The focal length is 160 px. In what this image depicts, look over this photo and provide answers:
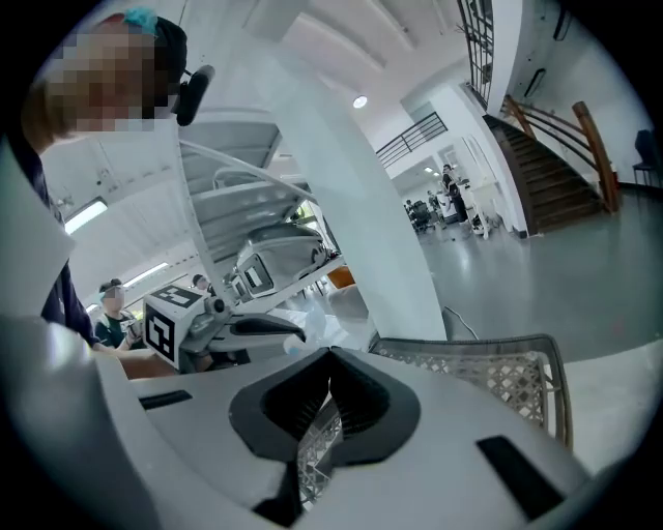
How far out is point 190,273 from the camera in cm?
350.4

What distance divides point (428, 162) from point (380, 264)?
5.628 meters

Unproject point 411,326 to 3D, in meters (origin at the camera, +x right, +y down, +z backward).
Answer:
(0.290, 0.220, -0.520)

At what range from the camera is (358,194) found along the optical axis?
45.8 cm

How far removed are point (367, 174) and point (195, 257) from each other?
515.2cm

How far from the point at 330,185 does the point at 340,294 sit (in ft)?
2.240

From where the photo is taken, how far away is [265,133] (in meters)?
0.676

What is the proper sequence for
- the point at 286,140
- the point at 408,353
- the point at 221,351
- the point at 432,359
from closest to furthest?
the point at 221,351 → the point at 432,359 → the point at 408,353 → the point at 286,140

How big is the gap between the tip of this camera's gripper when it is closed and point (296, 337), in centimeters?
8.6

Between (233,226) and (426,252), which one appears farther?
(426,252)

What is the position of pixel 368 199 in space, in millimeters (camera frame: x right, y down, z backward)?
(108, -206, -448)

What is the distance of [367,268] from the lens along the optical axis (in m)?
0.559

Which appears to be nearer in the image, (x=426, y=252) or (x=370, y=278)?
(x=370, y=278)

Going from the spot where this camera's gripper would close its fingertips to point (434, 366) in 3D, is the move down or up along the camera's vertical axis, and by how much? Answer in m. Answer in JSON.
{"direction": "down", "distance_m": 0.245}

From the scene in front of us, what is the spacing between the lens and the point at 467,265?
146.1cm

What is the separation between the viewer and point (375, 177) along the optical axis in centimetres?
50.7

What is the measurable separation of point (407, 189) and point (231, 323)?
6.104 meters

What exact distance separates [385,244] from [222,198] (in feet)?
1.926

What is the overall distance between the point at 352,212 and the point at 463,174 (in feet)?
15.390

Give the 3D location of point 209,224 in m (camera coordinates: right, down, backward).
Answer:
(-0.552, -0.193, -0.583)

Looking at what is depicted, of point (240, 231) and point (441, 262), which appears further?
point (441, 262)

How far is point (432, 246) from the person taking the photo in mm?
2691

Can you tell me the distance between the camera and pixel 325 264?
0.715 meters

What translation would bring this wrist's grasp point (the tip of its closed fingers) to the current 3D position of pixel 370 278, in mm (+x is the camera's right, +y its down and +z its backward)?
(146, -8, -462)

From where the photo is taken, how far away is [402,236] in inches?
20.76

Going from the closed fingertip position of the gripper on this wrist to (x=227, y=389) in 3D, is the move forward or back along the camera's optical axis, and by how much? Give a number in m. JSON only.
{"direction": "back", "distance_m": 0.055}

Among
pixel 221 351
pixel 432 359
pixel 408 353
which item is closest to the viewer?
pixel 221 351
